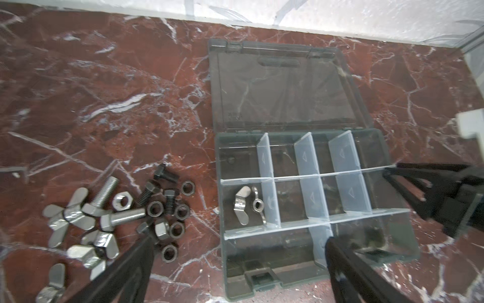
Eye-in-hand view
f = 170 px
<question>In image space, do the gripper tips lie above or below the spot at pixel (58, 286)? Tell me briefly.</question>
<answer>The gripper tips appear above the spot at pixel (58, 286) in the shot.</answer>
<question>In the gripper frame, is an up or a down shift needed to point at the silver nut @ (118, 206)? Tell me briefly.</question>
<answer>You'd move down.</answer>
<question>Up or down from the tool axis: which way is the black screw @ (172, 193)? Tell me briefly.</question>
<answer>Shift down.</answer>
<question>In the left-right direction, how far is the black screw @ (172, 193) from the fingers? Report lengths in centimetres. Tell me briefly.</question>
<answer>Roughly 9.5 cm to the left for the black screw @ (172, 193).</answer>
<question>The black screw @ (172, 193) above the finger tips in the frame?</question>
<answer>Yes.</answer>
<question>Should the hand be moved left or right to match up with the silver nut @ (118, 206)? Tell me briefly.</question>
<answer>Left, no doubt.</answer>
